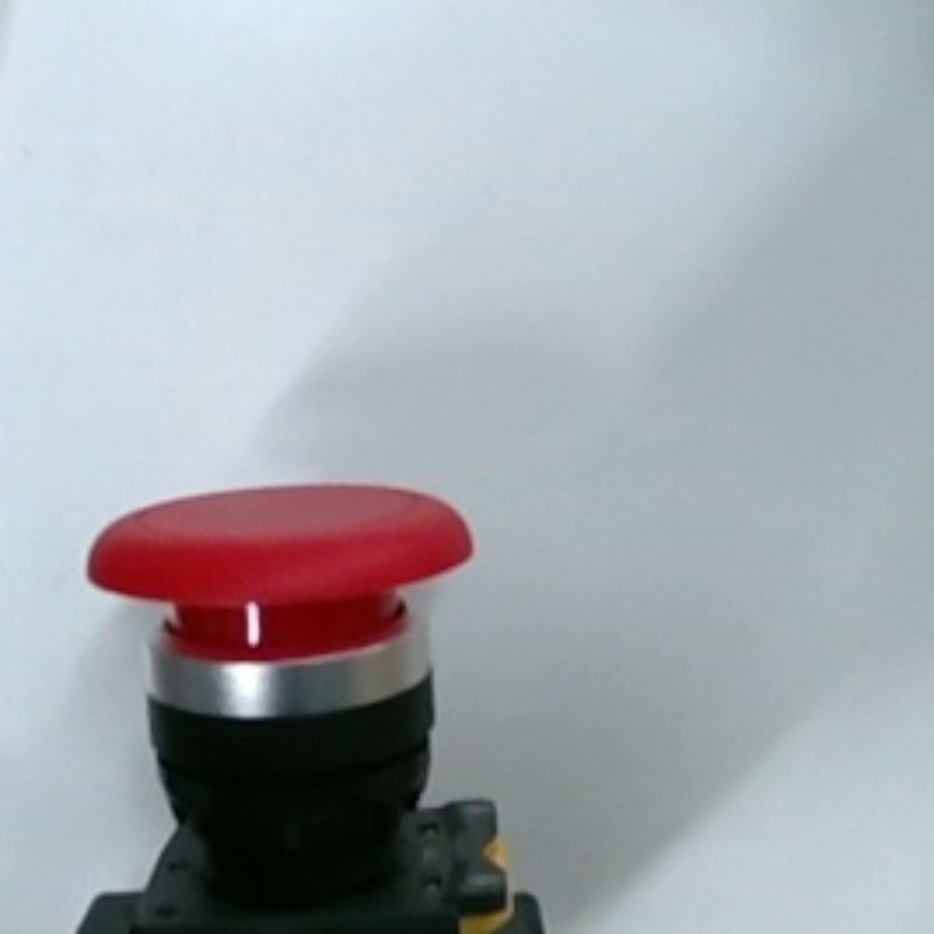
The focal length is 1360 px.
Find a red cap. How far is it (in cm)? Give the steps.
Pixel: (267, 571)
Edge pixels: (96, 583), (459, 562)
Apparent span = √((459 − 96)² + (583 − 562)²) = 364 px
Real span ≈ 3.5 cm
Depth = focal length × real span / apparent span = 1360 × 3.5 / 364 = 13.1 cm
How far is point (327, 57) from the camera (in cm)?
17.1
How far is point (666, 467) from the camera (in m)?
0.183
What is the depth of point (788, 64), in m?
0.173
